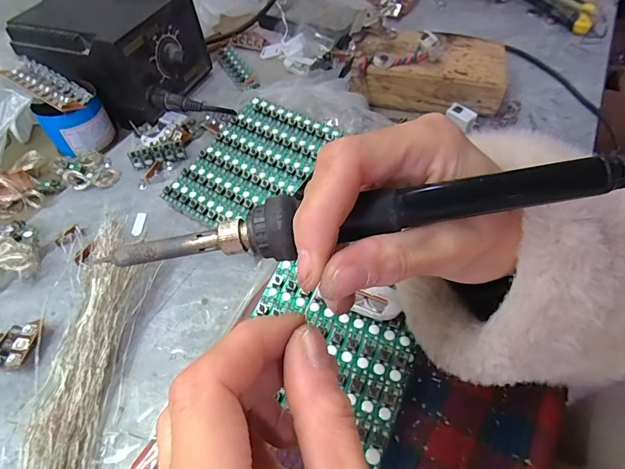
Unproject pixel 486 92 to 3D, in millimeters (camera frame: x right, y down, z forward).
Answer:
(162, -132, 385)

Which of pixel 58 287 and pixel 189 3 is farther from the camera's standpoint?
pixel 189 3

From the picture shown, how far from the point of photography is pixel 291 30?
0.498 m

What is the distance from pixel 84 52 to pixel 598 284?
1.326 feet

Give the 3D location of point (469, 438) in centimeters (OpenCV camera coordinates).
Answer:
(9.0, 11.8, 22.5)

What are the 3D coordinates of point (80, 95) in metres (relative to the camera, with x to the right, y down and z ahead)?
(-0.202, -0.120, 0.352)

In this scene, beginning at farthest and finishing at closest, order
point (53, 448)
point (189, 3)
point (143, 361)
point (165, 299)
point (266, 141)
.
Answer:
point (189, 3) > point (266, 141) > point (165, 299) > point (143, 361) > point (53, 448)

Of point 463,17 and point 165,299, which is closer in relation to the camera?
point 165,299

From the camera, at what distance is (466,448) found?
222 mm

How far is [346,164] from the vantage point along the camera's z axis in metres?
0.126

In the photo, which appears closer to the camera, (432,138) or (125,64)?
(432,138)

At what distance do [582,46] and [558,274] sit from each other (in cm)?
49.3

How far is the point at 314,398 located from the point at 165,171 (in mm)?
298

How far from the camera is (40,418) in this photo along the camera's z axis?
0.215 metres

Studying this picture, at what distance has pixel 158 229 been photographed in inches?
12.56

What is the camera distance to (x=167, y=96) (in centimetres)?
37.4

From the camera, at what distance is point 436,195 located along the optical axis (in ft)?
0.443

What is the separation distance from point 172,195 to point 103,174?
78 millimetres

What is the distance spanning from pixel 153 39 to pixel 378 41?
0.217 meters

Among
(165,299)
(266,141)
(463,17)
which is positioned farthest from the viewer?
(463,17)

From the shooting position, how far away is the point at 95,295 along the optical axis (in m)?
0.248

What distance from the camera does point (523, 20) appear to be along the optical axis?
54.0cm

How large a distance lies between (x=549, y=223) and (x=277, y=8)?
0.475 m
